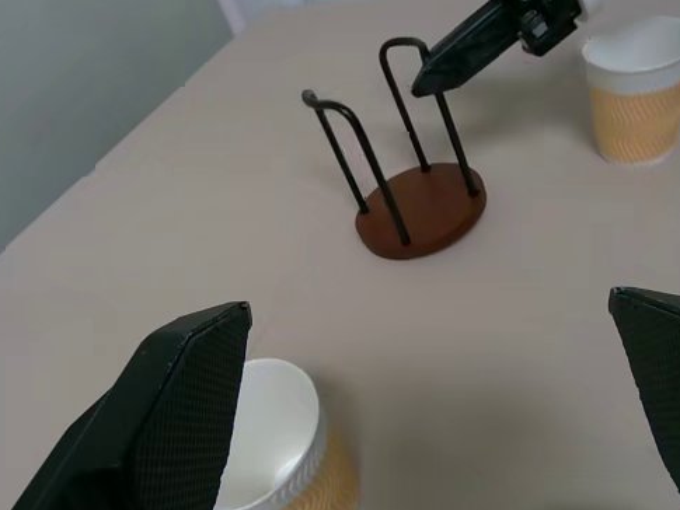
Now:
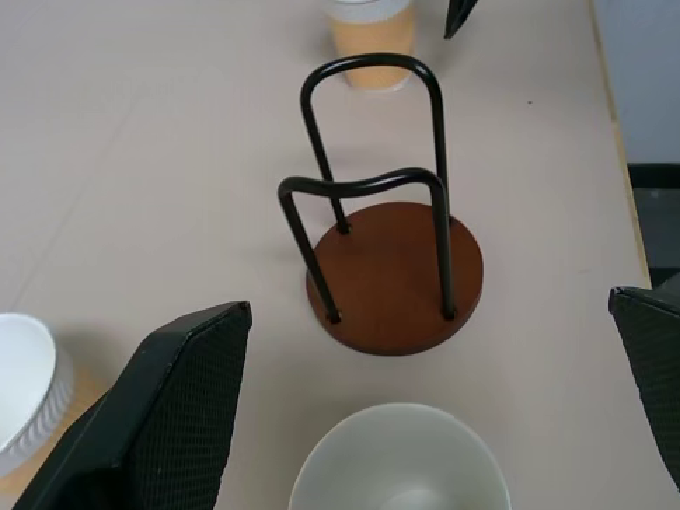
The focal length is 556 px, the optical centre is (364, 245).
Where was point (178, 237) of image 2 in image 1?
[413, 296]
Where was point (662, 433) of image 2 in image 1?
on the gripper
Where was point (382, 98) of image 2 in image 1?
[640, 174]
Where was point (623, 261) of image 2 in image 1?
out of view
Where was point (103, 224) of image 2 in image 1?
[341, 272]
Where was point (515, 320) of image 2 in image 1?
out of view
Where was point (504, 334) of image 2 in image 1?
out of view
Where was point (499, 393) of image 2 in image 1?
out of view
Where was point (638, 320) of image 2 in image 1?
on the gripper
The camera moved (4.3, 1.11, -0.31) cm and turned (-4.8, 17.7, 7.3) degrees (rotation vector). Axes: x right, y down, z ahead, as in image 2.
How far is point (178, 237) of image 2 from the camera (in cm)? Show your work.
Match in image 1: (413, 296)
Lens distortion: small
Corrected for the turn = (413, 296) rotated by (4.8, -17.7, -7.3) degrees = (243, 254)
Parallax in x = 243 - 178 = 65 px
Pixels from centre = 243 - 364 = -121 px
Depth = (focal length · move right - pixels from centre · move ahead) / parallax = (556 · 4.3 - (-121) · (-0.31)) / 65 = (2390.8 - 37.51) / 65 = 2353.29 / 65 = 36.2 cm
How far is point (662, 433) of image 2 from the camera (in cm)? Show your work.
Match in image 1: it moves with the camera, so can't triangulate
Depth by eye ≈ 8.7 cm
